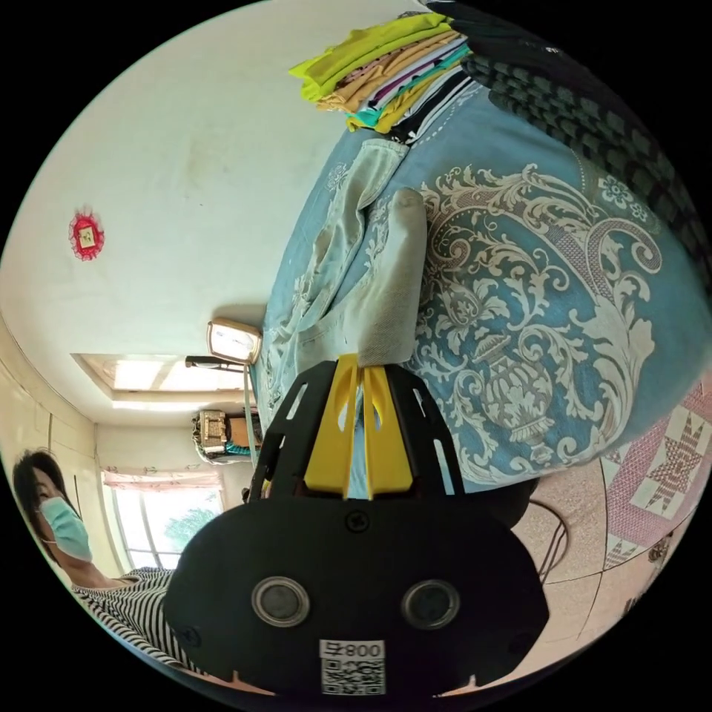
Question: Is pixel (509, 298) less than 0.4 metres from the camera? Return a boolean.
Answer: true

Question: Does pixel (389, 184) lie farther from the camera than pixel (467, 337)? Return a boolean.
Answer: true

Question: Compute the norm of the vector from pixel (509, 298) to pixel (213, 500). Answer in m.
Answer: 4.224 metres

Question: How far does pixel (463, 394) lie from the point of view of this shot, in m?
Answer: 0.209 metres

Question: How far is pixel (213, 500) from where the picture was taken, in m?
Answer: 2.540 metres

Question: i need the depth for pixel (434, 226)
Answer in m.
Answer: 0.237 metres

Question: Give me the depth of pixel (174, 346). Answer in m.
Answer: 1.212 metres

